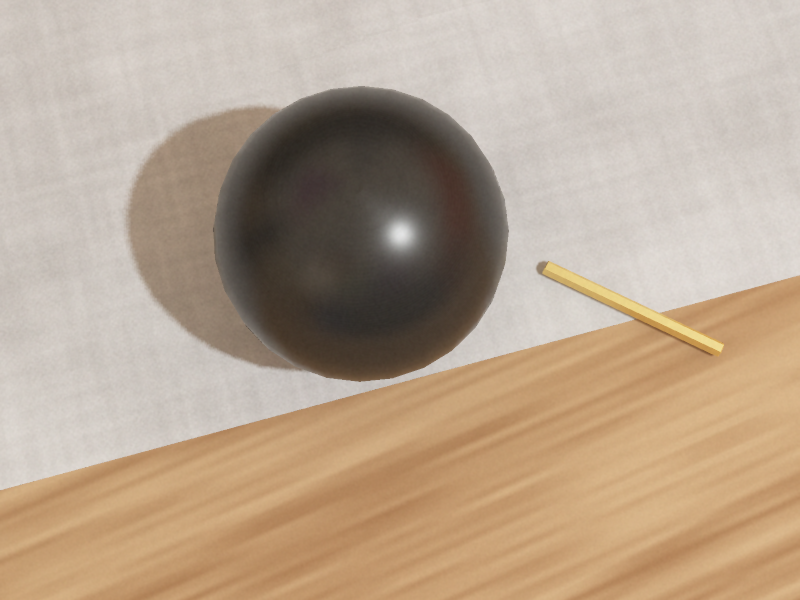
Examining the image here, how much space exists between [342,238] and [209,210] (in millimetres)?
80

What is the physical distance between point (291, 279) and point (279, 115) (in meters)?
0.04

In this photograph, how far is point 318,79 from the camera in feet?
1.04

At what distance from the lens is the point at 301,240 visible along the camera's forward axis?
0.24m

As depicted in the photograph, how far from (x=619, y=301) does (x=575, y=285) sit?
12 mm

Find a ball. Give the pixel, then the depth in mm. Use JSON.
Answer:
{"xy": [360, 233], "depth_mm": 238}

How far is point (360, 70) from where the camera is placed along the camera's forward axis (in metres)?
0.32

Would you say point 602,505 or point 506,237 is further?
point 602,505

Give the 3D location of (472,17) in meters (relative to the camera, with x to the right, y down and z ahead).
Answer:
(0.020, -0.076, 0.320)

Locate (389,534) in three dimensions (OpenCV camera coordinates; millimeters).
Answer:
(-3, 57, 288)

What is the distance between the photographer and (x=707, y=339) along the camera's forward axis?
0.29m

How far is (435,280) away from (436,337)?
1.5cm

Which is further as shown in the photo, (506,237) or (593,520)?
(593,520)

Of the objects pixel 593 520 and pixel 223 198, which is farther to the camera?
pixel 593 520

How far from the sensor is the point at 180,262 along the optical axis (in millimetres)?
305

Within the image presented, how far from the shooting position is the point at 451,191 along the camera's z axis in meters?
0.24

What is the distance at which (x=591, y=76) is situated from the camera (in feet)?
1.04

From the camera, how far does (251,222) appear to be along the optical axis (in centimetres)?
24.6
